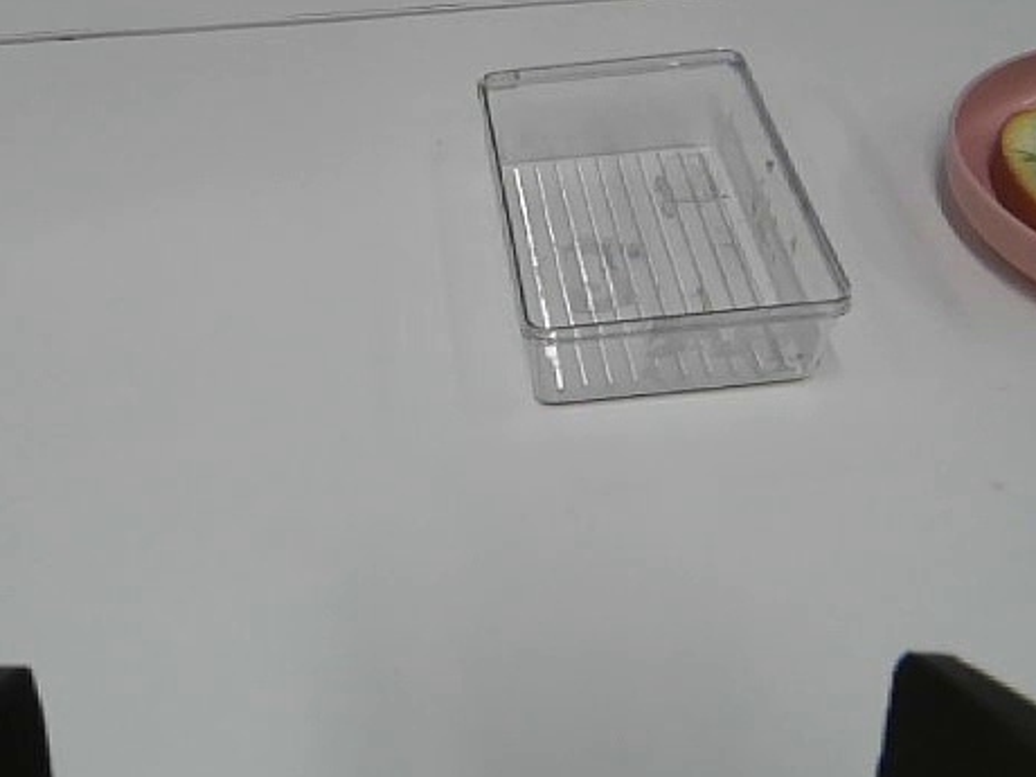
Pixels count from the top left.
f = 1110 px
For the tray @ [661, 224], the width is 14.0 cm.
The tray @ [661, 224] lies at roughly 55.5 cm from the camera.
